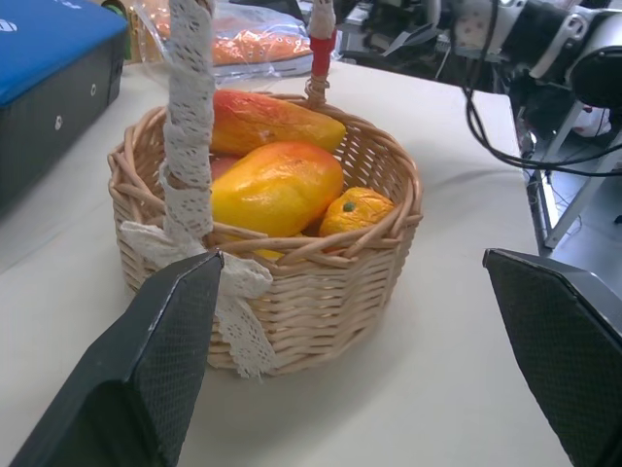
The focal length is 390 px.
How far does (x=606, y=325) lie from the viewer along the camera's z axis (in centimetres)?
6.1

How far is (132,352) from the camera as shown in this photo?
59 millimetres

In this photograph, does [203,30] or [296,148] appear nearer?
[203,30]

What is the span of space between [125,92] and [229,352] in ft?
1.51

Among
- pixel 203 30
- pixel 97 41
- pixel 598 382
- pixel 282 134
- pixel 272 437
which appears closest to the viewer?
pixel 598 382

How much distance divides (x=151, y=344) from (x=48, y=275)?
259 mm

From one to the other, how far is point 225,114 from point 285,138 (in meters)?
0.04

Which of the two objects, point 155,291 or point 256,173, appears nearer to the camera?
point 155,291

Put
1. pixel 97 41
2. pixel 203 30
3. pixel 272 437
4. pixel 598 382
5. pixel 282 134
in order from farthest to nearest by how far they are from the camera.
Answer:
1. pixel 97 41
2. pixel 282 134
3. pixel 272 437
4. pixel 203 30
5. pixel 598 382

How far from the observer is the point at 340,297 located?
0.637ft

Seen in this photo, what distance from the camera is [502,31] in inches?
14.37

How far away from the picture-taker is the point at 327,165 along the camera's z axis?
24.8cm

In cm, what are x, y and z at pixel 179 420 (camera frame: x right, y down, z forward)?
(-2.4, 3.4, 6.9)

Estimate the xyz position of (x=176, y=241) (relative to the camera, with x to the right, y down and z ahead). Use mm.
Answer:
(-56, 3, 159)

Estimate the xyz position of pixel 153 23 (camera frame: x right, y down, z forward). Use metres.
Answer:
(-0.225, -0.301, 0.540)

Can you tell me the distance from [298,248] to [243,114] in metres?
0.14

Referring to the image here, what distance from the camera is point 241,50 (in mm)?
599

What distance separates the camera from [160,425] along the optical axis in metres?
0.06

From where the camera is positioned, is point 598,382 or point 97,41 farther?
point 97,41

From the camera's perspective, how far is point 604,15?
0.36 meters

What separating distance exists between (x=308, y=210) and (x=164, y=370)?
0.17m

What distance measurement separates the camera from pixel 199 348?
8.1 cm

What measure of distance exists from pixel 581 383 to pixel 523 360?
0.058ft
